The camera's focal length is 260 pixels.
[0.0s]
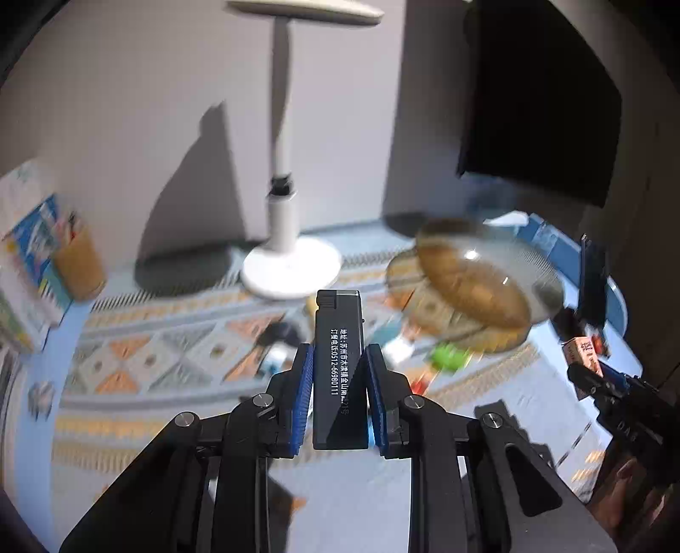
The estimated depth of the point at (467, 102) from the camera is 0.32 m.
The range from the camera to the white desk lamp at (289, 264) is 0.40 m.
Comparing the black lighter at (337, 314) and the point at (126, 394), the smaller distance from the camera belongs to the black lighter at (337, 314).
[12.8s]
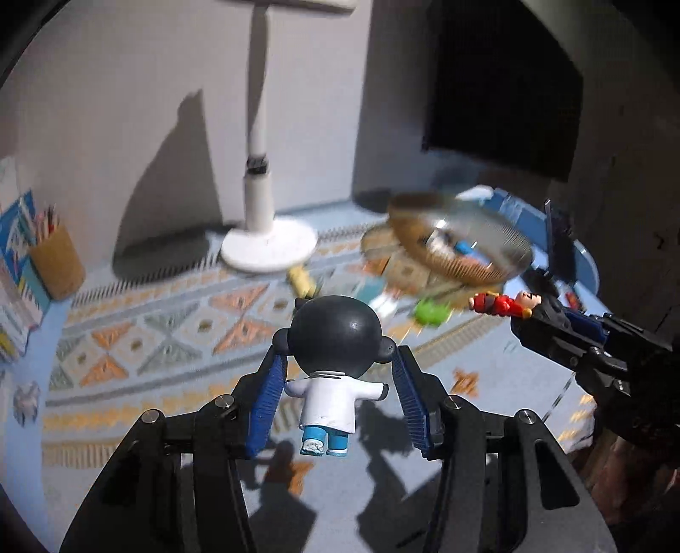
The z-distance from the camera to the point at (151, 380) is 0.22 m.
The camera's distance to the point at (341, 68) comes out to 0.35 m.
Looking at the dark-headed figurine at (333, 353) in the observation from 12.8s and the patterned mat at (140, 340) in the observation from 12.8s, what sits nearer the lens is the dark-headed figurine.
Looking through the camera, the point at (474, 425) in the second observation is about 0.06 m away.
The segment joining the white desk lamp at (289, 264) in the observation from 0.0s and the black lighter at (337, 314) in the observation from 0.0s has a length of 0.28 m.
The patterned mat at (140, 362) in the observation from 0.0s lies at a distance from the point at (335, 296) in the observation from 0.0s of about 0.30 m.
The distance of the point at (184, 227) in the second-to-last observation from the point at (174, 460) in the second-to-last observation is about 0.46 m.
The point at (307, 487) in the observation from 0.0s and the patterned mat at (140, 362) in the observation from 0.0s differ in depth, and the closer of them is the point at (307, 487) in the observation from 0.0s.
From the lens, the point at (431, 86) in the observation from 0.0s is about 0.36 m away.
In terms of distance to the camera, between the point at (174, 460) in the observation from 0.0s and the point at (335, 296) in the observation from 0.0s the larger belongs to the point at (335, 296) in the observation from 0.0s.
